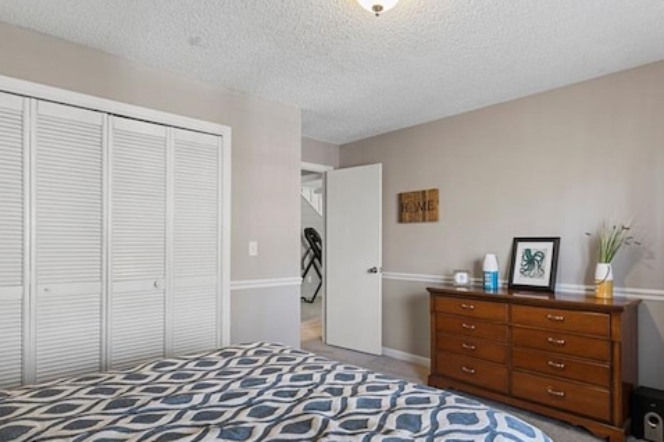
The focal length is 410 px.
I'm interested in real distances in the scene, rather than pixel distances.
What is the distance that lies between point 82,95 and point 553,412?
351cm

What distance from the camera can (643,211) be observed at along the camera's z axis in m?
2.63

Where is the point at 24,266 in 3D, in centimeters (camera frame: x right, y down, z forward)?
(-168, 25, 234)

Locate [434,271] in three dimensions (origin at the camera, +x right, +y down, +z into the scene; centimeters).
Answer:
(98, 49, 387)

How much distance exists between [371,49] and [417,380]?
265 centimetres

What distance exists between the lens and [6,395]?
1.53 meters

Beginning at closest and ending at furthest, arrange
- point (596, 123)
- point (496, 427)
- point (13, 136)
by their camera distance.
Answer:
1. point (496, 427)
2. point (13, 136)
3. point (596, 123)

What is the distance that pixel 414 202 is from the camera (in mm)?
4069

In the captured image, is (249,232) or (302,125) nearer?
(249,232)

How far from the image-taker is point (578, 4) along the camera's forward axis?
2.04m

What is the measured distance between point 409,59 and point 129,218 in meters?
2.06

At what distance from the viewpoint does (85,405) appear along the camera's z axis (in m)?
1.41

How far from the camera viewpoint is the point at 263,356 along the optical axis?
196cm

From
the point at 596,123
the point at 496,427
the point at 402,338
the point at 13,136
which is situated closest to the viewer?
the point at 496,427

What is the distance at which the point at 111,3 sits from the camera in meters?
2.17

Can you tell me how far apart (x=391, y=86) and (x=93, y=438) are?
9.16 feet

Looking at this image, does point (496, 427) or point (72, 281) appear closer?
point (496, 427)

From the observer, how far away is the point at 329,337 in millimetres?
4712

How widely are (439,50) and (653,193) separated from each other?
1662mm

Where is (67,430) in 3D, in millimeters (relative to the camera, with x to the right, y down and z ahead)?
(-779, 620, 1228)

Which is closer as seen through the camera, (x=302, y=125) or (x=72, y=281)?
(x=72, y=281)

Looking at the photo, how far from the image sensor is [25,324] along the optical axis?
2.33 m

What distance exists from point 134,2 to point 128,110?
2.58 feet
